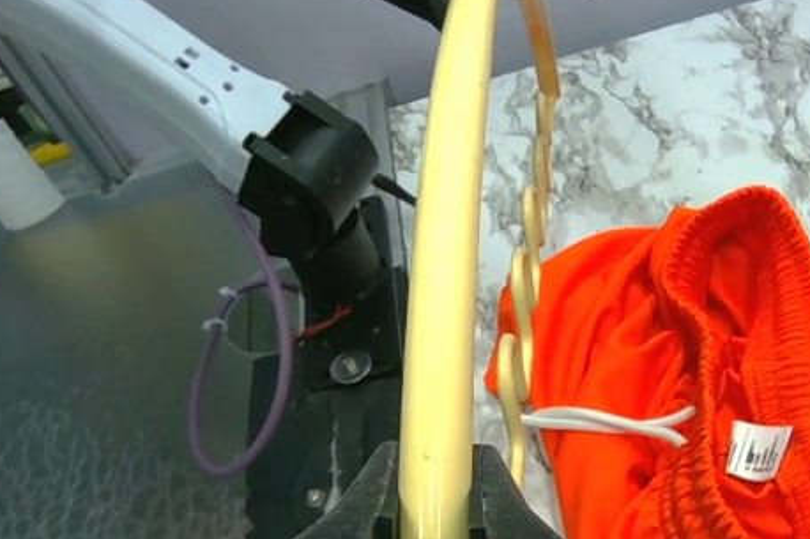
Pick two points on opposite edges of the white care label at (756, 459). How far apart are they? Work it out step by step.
Physical size ≈ 2.8 cm
Edge pixels: (752, 481), (763, 425)
Apparent size = sqrt((763 - 752)^2 + (481 - 425)^2) = 57 px
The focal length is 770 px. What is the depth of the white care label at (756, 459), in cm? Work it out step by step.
Distance = focal length * physical size / apparent size = 770 * 2.8 / 57 = 37.8 cm
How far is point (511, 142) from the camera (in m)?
0.667
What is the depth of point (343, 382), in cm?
53.1
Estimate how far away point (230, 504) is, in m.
0.494
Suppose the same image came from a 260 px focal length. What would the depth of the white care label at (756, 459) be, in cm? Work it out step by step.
Distance = focal length * physical size / apparent size = 260 * 2.8 / 57 = 12.8 cm
